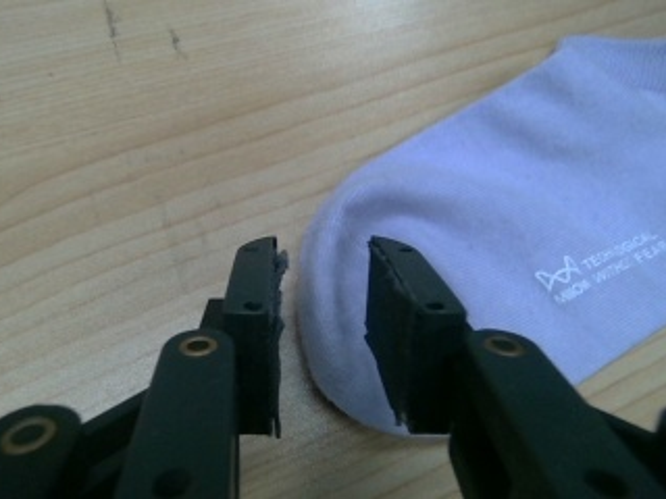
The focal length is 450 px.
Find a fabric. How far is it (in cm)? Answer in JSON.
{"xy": [548, 194], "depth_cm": 12.3}
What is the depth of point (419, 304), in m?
0.072
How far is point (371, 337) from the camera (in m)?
0.092
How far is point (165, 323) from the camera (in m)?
0.121
